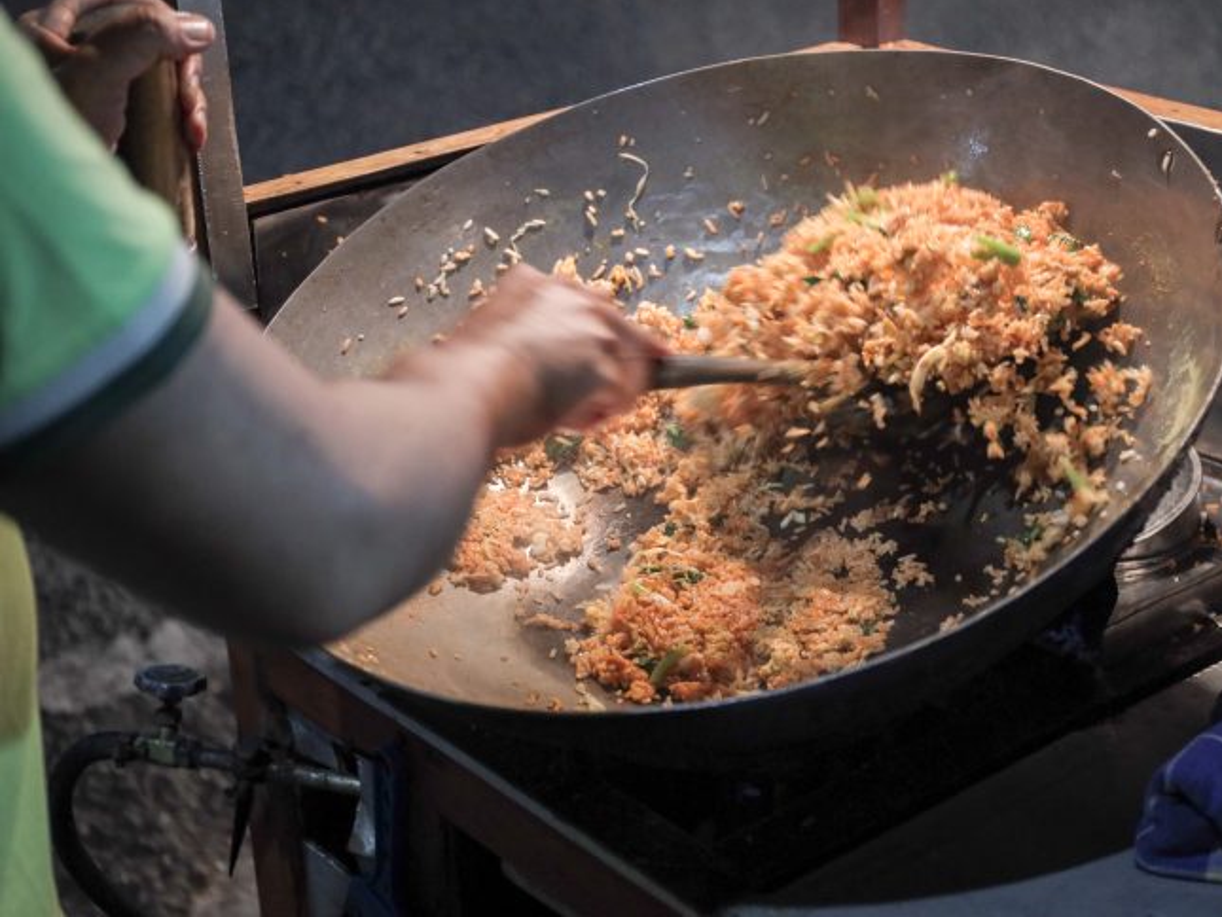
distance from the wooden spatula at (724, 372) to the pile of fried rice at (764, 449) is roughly 15 cm
